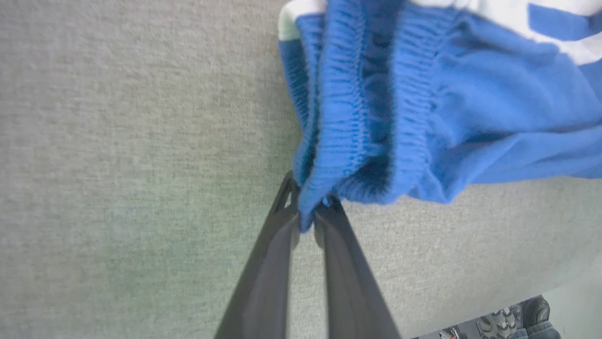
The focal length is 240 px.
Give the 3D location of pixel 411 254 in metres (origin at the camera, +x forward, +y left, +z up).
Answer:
(0.160, -0.073, -0.056)

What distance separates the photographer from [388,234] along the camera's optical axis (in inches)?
5.89

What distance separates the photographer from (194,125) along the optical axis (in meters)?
0.105

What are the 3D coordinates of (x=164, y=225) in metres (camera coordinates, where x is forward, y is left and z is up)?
(0.110, 0.064, -0.026)

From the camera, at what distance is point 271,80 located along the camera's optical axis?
111mm

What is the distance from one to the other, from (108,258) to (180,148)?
0.060 m

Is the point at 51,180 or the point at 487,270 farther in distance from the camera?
the point at 487,270

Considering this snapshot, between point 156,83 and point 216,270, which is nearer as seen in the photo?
point 156,83

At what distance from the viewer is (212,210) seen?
4.52 inches

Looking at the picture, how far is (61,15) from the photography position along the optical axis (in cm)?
8.5

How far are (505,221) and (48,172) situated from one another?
0.917 ft

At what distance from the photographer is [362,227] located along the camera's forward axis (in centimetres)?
14.2

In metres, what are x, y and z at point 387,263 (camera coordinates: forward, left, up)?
(0.156, -0.055, -0.061)

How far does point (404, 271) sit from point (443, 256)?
33mm

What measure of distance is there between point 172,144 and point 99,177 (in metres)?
0.033

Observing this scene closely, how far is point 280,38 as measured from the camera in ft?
0.344

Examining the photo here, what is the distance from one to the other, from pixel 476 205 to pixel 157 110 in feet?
0.670

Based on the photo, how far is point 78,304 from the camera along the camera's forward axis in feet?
0.348

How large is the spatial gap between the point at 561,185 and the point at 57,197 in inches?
13.44

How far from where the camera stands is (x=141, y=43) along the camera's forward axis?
0.094m

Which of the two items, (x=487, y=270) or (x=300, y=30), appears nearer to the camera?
(x=300, y=30)
